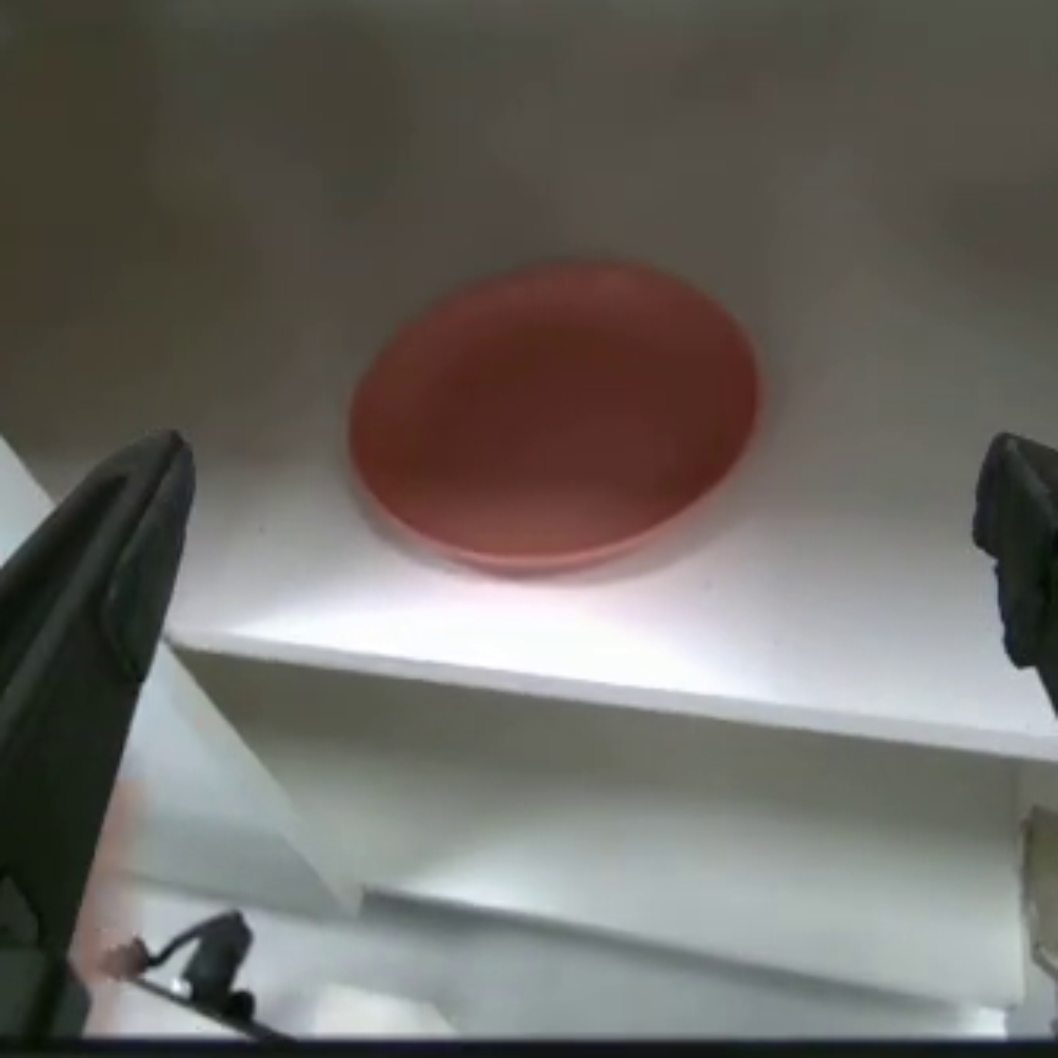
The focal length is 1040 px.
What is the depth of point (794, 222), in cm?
45.0
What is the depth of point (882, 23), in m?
0.516
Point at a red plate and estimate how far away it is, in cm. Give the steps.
Pixel: (557, 412)
Endpoints: (396, 522), (715, 300)
Apparent size = √((715 - 396)² + (522 - 300)²) = 389 px
Actual size ≈ 15.0 cm
Depth = focal length · actual size / apparent size = 1040 · 15.0 / 389 = 40.1 cm
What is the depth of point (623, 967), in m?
0.656
